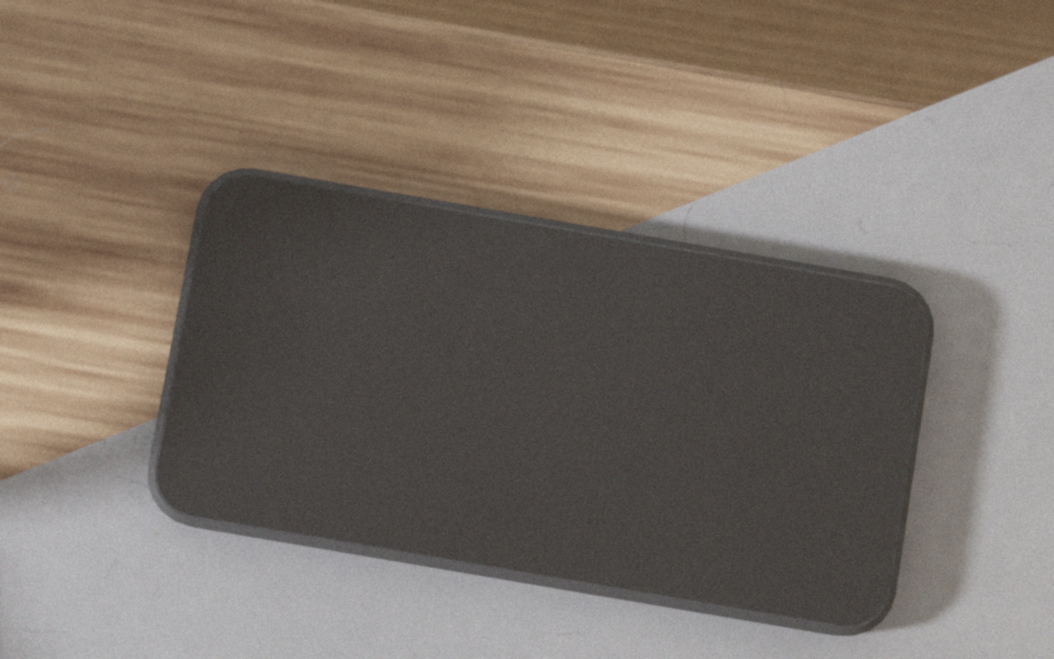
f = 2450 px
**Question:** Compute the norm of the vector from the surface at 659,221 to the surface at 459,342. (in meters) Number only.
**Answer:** 0.049

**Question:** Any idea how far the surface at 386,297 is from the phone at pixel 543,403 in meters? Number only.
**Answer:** 0.037

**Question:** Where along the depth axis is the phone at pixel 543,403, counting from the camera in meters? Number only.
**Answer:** 0.482

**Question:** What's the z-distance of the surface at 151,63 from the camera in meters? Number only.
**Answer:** 0.496

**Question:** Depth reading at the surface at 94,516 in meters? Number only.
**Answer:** 0.483

